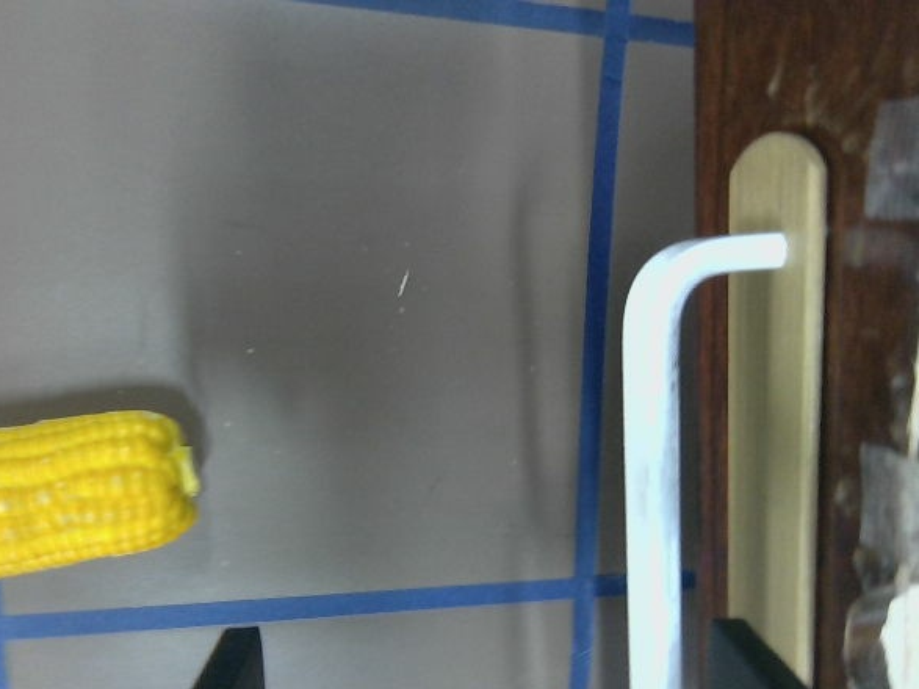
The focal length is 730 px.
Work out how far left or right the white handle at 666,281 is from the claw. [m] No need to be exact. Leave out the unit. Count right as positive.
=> +0.04
